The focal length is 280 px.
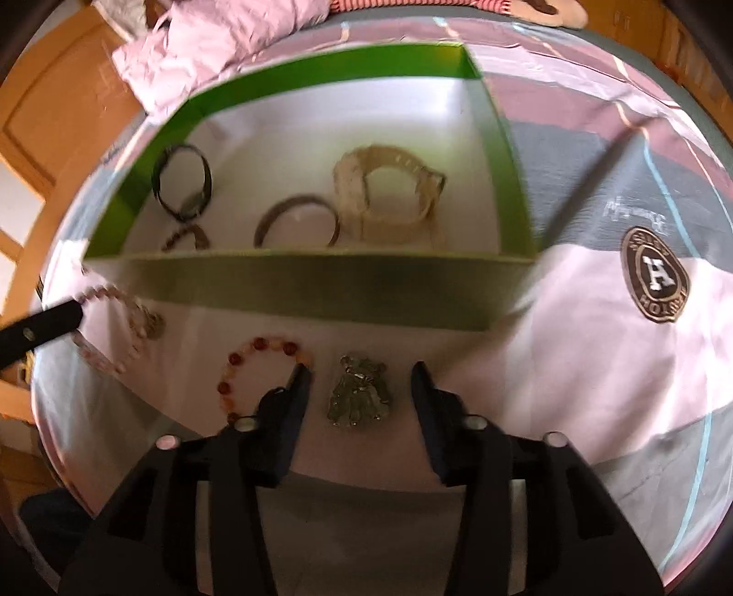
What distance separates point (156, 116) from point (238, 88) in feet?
1.368

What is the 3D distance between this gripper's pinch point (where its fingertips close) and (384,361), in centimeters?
1.6

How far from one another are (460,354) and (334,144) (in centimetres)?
19.0

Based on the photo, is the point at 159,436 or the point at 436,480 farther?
the point at 159,436

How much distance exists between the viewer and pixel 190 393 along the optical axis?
0.502 ft

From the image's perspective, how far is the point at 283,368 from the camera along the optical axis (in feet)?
0.488

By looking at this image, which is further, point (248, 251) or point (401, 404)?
point (401, 404)

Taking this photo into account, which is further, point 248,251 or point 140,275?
point 140,275

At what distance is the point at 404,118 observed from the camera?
21.1 centimetres

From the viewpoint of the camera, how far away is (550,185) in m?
0.161

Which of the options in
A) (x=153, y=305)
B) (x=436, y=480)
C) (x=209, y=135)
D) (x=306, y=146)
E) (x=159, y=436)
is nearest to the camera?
(x=436, y=480)

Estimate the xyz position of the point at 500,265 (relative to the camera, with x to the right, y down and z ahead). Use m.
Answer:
(0.040, -0.010, 0.075)

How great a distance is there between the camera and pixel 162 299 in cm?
17.9

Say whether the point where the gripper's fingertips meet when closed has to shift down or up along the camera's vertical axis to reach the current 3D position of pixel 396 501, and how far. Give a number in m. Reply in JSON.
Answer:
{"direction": "down", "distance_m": 0.063}

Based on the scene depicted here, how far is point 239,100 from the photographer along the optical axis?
0.210 meters

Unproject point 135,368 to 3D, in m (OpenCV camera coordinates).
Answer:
(-0.183, 0.056, 0.169)

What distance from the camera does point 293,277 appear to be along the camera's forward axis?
0.104 meters

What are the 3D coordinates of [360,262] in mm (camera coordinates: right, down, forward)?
(0, -11, 87)

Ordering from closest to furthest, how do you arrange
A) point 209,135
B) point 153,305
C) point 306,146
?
point 153,305 < point 306,146 < point 209,135

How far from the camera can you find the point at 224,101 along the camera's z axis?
20.9cm

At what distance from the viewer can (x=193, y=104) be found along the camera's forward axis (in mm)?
207

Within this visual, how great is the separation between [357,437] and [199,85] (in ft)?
2.293

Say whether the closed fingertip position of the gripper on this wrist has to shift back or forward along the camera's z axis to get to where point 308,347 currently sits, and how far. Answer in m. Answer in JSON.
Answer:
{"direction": "forward", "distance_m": 0.021}

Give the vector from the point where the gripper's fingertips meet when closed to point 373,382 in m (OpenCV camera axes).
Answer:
(0.005, 0.004, 0.005)

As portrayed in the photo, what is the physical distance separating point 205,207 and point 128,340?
137 mm

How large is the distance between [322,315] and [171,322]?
127 mm

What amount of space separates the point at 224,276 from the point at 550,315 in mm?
166
